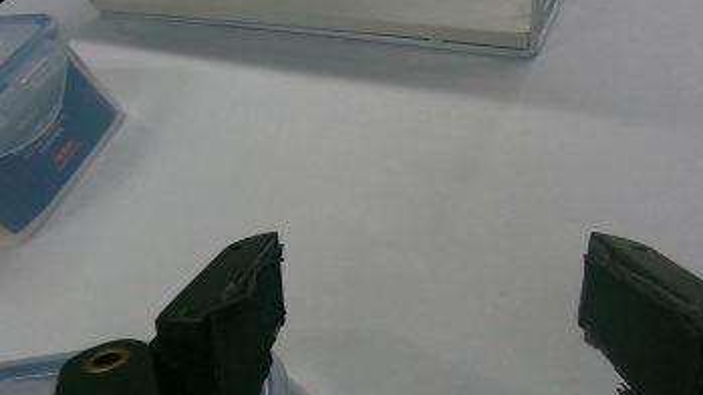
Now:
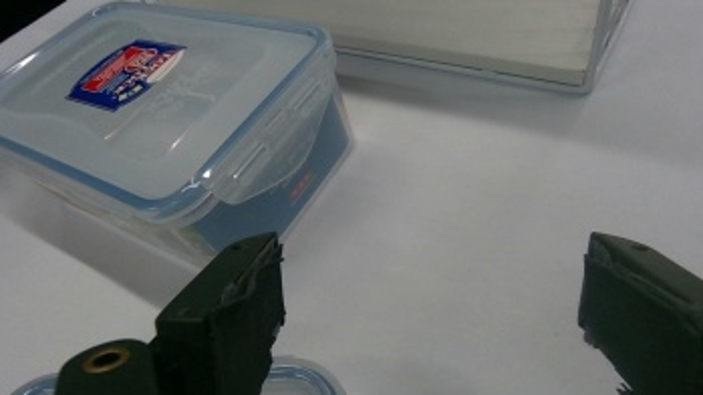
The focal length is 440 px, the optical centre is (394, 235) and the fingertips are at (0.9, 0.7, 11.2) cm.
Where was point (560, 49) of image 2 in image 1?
[503, 13]
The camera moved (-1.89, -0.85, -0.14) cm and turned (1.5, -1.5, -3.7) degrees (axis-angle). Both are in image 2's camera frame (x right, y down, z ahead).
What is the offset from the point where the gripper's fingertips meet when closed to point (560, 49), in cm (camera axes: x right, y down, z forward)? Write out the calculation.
Same point in image 1: (503, 13)
Lens distortion: small
With the camera's turn undone = (503, 13) rotated by (-1.5, 1.5, 3.7) degrees = (528, 34)
Parallax in x = 528 - 560 = -32 px
Pixels from centre = 528 - 394 = 134 px
Depth = (focal length * move right - pixels from centre * move ahead) / parallax = (440 * (-1.89) - 134 * (-0.14)) / (-32) = (-831.6 - (-18.76)) / (-32) = -812.84 / (-32) = 25.4 cm
Right of the camera = (x - centre x) * depth / focal length = (560 - 394) * 25.4 / 440 = 9.6 cm
Down from the camera = (y - centre y) * depth / focal length = (49 - 235) * 25.4 / 440 = -10.7 cm
From the fingertips = (right, down, depth) - fingertips = (9.6, -10.7, 25.4) - (0.9, 0.7, 11.2) = (8.7, -11.4, 14.2) cm
Would the fingertips close on that exact spot? no
